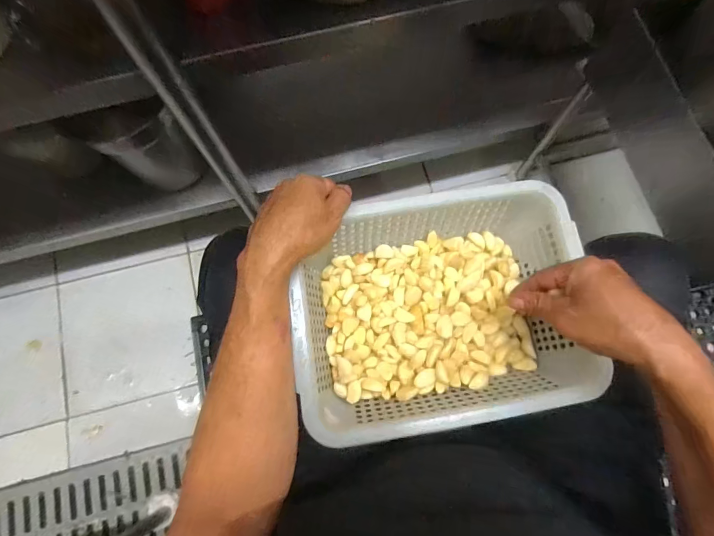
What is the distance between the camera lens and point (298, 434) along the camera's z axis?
37.6 centimetres

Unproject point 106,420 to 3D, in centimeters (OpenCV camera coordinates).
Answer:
(-54.3, 32.9, 85.2)

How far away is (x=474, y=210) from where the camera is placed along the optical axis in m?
0.462

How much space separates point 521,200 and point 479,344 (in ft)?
0.562

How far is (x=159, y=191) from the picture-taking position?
795 mm

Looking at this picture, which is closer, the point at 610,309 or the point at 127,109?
the point at 610,309

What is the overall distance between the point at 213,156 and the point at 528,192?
430 millimetres

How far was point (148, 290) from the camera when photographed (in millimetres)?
909

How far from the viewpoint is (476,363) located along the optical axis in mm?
461

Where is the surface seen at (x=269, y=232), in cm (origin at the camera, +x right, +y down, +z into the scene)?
(-8.0, -3.3, 36.1)

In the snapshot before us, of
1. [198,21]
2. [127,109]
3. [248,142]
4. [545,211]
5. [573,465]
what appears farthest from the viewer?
[248,142]

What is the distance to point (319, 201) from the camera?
0.380m

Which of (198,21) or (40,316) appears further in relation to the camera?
(40,316)

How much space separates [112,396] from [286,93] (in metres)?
0.736

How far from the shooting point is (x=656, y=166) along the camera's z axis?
1.824 ft

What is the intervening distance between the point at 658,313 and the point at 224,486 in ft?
1.208

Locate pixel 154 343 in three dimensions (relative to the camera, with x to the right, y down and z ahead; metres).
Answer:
(-0.465, 0.174, 0.905)

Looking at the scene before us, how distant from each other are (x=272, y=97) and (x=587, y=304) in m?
0.555

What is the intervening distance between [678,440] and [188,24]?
0.661 m

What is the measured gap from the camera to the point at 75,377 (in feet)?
2.846

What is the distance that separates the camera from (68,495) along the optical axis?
80.5 cm

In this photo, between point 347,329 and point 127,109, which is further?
point 127,109

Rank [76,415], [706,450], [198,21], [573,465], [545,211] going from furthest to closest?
1. [76,415]
2. [198,21]
3. [545,211]
4. [573,465]
5. [706,450]
